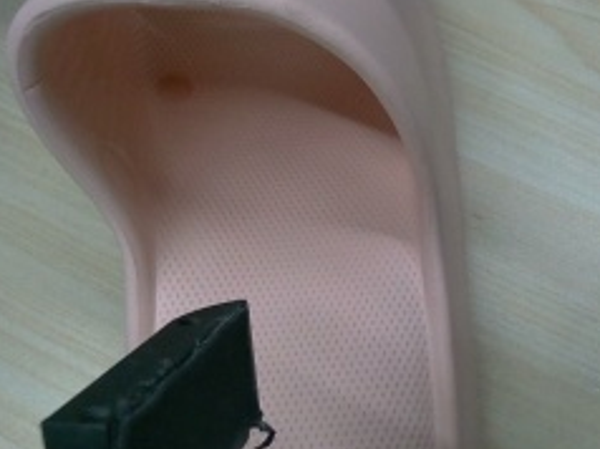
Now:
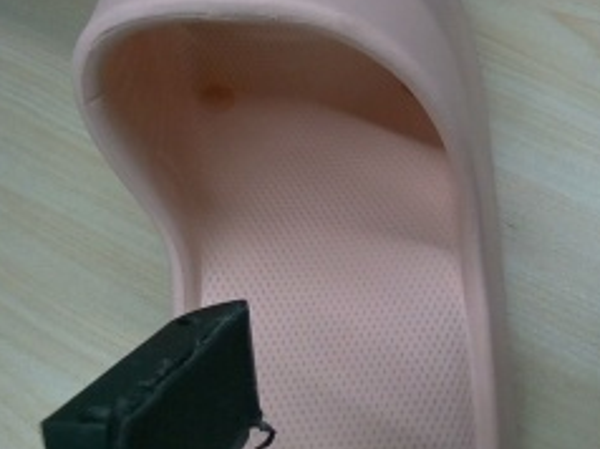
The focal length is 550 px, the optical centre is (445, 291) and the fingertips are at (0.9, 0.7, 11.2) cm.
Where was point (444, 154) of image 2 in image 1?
[401, 145]
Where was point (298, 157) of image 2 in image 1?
[257, 147]
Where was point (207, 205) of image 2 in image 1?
[163, 196]
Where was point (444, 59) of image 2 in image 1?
[399, 46]
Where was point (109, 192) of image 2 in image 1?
[65, 185]
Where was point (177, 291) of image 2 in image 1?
[130, 284]
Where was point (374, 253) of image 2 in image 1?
[333, 245]
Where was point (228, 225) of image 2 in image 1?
[184, 216]
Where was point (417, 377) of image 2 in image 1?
[375, 369]
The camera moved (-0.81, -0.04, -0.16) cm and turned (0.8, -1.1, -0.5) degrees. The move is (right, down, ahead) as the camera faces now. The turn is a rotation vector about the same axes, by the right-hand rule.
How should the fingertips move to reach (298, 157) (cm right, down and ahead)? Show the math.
In image 1: (257, 147)
Lens distortion: small
With the camera's turn undone = (257, 147) rotated by (-0.8, 1.1, 0.5) degrees = (271, 154)
Parallax in x = 271 - 298 = -27 px
Pixels from centre = 271 - 445 = -174 px
Depth = (focal length * move right - pixels from centre * move ahead) / parallax = (550 * (-0.81) - (-174) * (-0.16)) / (-27) = (-445.5 - 27.84) / (-27) = -473.34 / (-27) = 17.5 cm
Right of the camera = (x - centre x) * depth / focal length = (298 - 445) * 17.5 / 550 = -4.7 cm
Down from the camera = (y - centre y) * depth / focal length = (157 - 291) * 17.5 / 550 = -4.3 cm
From the fingertips = (right, down, depth) - fingertips = (-4.7, -4.3, 17.5) - (0.9, 0.7, 11.2) = (-5.6, -5.0, 6.3) cm
Is that point where the fingertips would close? no
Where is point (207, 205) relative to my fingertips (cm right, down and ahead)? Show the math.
In image 1: (163, 196)
Lens distortion: small
With the camera's turn undone = (163, 196) rotated by (-0.8, 1.1, 0.5) degrees = (178, 202)
Parallax in x = 178 - 207 = -29 px
Pixels from centre = 178 - 445 = -267 px
Depth = (focal length * move right - pixels from centre * move ahead) / parallax = (550 * (-0.81) - (-267) * (-0.16)) / (-29) = (-445.5 - 42.72) / (-29) = -488.22 / (-29) = 16.8 cm
Right of the camera = (x - centre x) * depth / focal length = (207 - 445) * 16.8 / 550 = -7.3 cm
Down from the camera = (y - centre y) * depth / focal length = (205 - 291) * 16.8 / 550 = -2.6 cm
From the fingertips = (right, down, depth) - fingertips = (-7.3, -2.6, 16.8) - (0.9, 0.7, 11.2) = (-8.2, -3.3, 5.6) cm
Is that point where the fingertips would close? no
